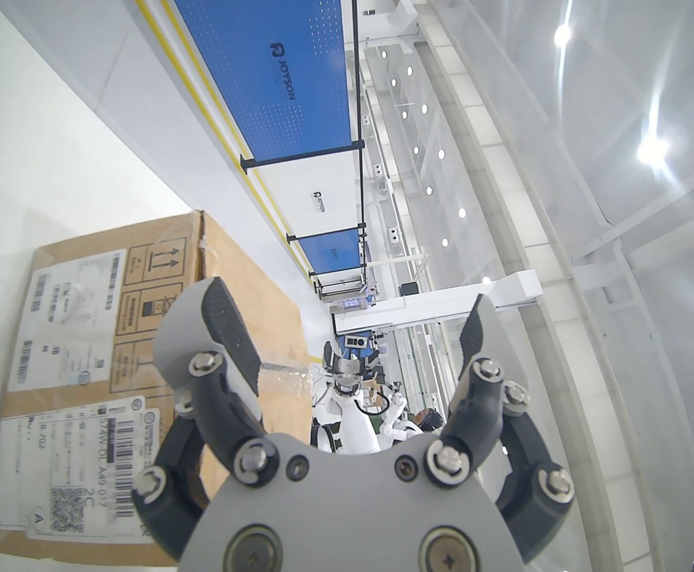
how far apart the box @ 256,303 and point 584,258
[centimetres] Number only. 748
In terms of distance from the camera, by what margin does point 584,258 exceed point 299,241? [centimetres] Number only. 168
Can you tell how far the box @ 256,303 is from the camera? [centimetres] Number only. 29
